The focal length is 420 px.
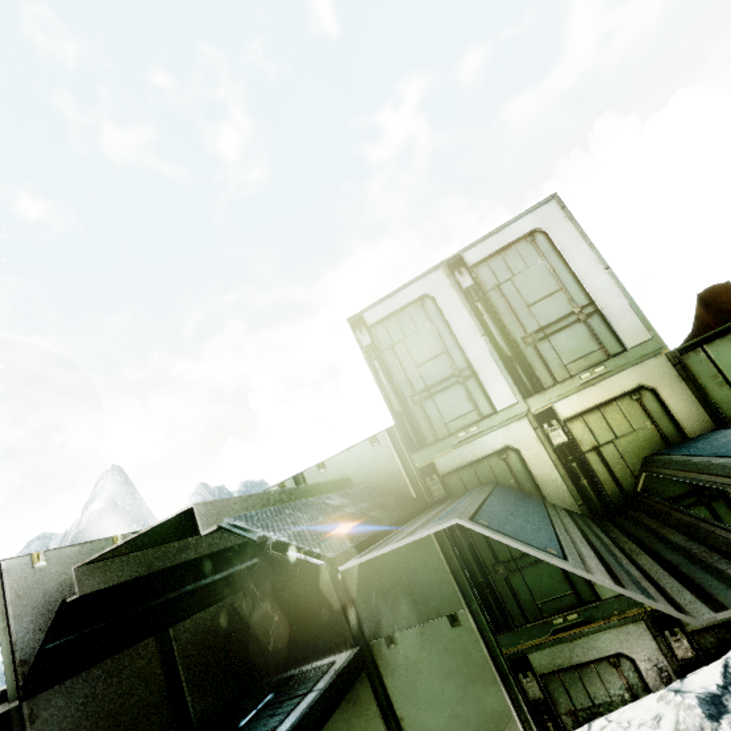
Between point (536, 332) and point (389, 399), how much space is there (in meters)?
2.34

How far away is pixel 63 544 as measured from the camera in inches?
2747

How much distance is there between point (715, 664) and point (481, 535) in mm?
2642

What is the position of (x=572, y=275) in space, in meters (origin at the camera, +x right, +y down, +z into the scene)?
(2.86, -1.22, 6.06)

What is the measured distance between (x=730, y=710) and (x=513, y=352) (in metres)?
4.25

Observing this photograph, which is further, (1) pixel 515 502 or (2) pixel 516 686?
(2) pixel 516 686

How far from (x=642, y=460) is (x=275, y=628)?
587 cm

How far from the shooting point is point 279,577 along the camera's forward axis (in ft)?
21.9

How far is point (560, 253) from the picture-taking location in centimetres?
616

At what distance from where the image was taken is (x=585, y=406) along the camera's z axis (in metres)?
5.66

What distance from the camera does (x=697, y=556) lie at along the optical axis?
2974mm

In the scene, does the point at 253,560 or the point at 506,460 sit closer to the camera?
the point at 506,460

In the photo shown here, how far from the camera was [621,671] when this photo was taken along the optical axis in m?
5.01

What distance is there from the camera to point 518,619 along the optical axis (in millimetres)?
5465

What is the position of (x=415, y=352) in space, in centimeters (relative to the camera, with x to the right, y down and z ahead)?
(77, -19, 662)

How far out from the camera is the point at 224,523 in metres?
3.33

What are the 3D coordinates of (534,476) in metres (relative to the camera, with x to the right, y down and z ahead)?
(2.26, 1.50, 5.71)

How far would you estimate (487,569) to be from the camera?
5696 millimetres

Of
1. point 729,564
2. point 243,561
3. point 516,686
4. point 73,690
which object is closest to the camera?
point 729,564

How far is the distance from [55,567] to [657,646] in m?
7.01

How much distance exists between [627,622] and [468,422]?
301 cm

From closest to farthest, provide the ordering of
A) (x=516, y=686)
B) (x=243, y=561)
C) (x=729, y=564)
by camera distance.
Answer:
1. (x=729, y=564)
2. (x=516, y=686)
3. (x=243, y=561)
